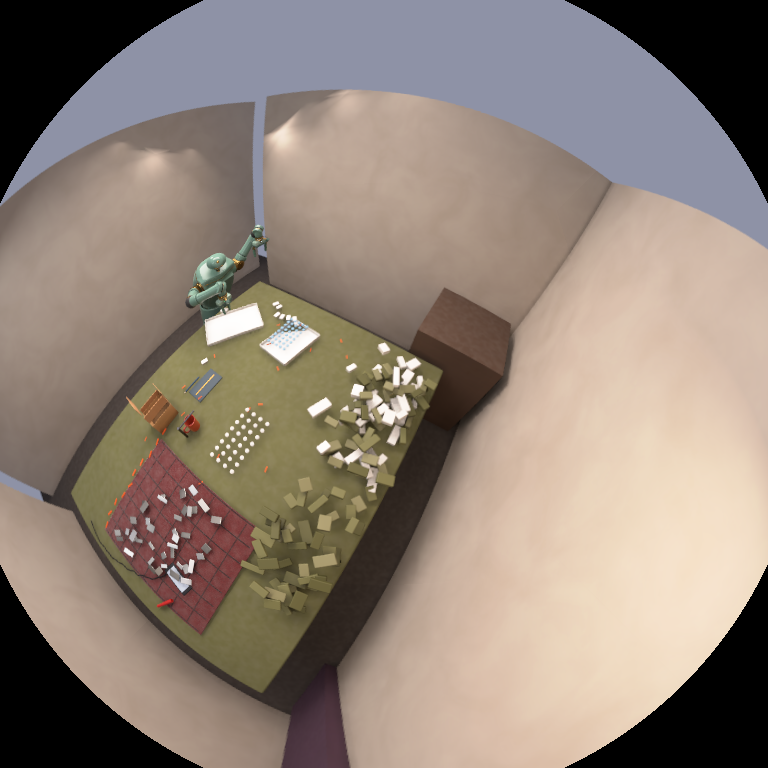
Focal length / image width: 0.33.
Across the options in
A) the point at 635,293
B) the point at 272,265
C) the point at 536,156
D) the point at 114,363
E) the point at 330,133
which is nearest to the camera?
the point at 635,293

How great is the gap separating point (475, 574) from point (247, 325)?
2.004 metres

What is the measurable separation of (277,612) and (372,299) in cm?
263.9

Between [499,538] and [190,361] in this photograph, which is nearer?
[499,538]

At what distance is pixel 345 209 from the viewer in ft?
6.123

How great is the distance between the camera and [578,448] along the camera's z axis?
0.649 m

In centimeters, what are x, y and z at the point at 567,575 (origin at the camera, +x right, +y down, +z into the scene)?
(46.2, 48.2, 39.5)

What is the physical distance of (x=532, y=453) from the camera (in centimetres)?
92.3

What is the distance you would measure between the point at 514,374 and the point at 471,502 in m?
0.898

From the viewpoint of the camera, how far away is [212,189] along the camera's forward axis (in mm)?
1732

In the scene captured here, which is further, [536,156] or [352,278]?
[352,278]

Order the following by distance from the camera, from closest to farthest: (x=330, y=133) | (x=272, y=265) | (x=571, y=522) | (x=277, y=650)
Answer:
(x=571, y=522)
(x=277, y=650)
(x=330, y=133)
(x=272, y=265)

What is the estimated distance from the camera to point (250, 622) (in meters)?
0.721

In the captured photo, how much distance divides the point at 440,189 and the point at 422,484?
2.334 meters

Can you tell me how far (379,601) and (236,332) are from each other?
7.378 ft

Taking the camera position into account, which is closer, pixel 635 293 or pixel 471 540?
pixel 635 293

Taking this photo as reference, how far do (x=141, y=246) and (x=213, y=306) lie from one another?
108.8 cm

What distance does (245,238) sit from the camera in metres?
2.649

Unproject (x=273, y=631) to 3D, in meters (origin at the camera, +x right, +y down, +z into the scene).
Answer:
(-0.527, 1.181, 0.725)

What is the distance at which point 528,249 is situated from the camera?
4.830 feet

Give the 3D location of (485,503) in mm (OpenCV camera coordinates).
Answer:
(489, 576, 1073)

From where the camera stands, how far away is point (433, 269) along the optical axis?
1.982 metres

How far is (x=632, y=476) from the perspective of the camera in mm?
378
